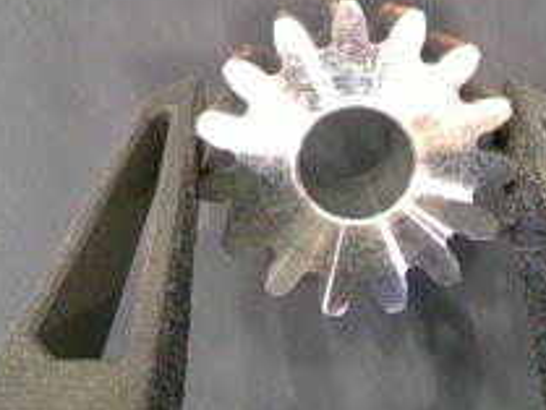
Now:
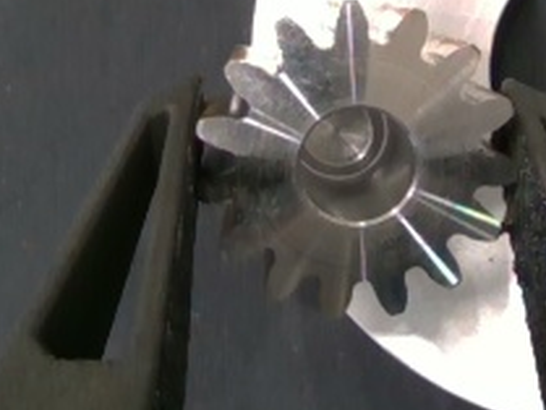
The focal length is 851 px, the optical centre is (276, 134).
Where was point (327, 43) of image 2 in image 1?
moved
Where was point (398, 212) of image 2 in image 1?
moved
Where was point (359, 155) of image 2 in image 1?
moved
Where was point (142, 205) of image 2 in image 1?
on the gripper
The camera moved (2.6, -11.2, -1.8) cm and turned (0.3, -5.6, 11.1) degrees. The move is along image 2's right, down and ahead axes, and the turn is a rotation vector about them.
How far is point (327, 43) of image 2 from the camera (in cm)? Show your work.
In image 1: it moved, so can't triangulate
Depth ≈ 12.0 cm
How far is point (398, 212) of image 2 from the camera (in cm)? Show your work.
In image 1: it moved, so can't triangulate
Depth ≈ 11.5 cm
